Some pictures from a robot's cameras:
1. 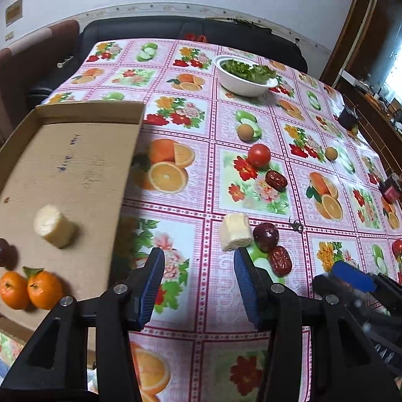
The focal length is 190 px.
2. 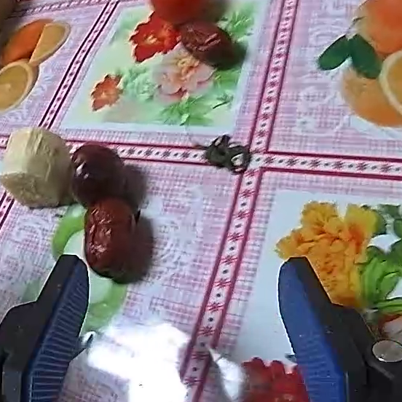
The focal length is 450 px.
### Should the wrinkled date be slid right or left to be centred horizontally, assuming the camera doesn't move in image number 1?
left

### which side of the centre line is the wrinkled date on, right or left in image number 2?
left

